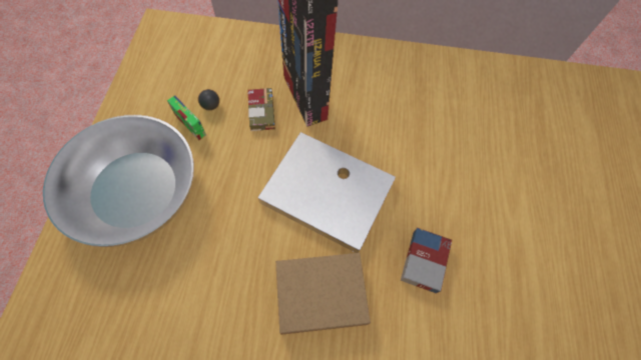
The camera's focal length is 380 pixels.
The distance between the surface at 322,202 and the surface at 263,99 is 16.3 centimetres.
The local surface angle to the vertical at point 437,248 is 90 degrees.
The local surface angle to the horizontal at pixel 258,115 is 0 degrees.
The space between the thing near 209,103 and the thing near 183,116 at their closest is 1.8 centimetres.
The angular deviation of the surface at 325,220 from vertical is 90 degrees.
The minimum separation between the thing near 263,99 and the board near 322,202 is 3.6 centimetres.
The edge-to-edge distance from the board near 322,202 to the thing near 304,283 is 0.5 centimetres.
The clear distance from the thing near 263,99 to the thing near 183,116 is 5.5 centimetres.
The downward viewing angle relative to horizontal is 65 degrees.
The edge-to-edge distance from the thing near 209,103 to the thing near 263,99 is 3.6 centimetres.
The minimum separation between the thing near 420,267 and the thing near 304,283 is 4.3 centimetres.
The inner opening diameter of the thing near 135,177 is 15.3 centimetres.
